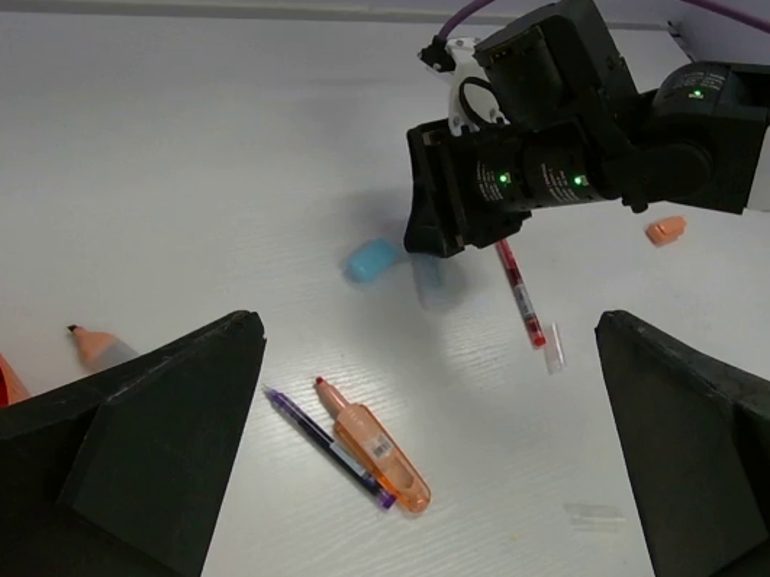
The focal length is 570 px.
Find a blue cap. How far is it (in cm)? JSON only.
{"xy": [374, 257], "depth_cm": 46.9}
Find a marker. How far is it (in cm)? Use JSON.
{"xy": [280, 402], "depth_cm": 39.2}
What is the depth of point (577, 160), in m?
0.330
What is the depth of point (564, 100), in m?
0.321
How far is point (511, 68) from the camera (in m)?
0.321
